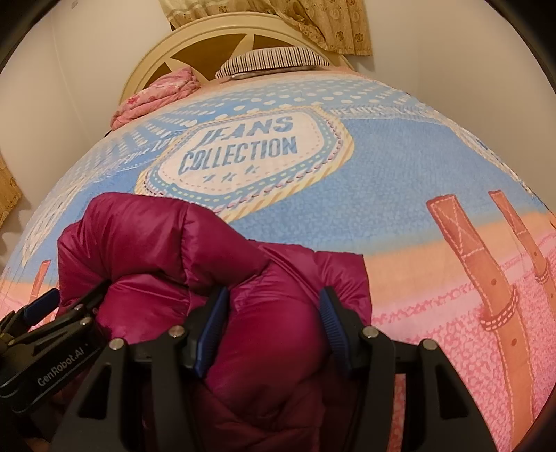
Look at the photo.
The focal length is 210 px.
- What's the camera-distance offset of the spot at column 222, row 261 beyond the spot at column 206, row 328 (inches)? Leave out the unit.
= 1.2
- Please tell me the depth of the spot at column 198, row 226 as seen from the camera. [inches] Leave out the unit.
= 4.1
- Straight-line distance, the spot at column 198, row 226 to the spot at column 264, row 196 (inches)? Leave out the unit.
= 4.4
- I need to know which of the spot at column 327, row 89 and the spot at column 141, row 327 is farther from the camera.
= spot at column 327, row 89
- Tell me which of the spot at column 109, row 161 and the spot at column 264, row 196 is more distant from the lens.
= spot at column 109, row 161
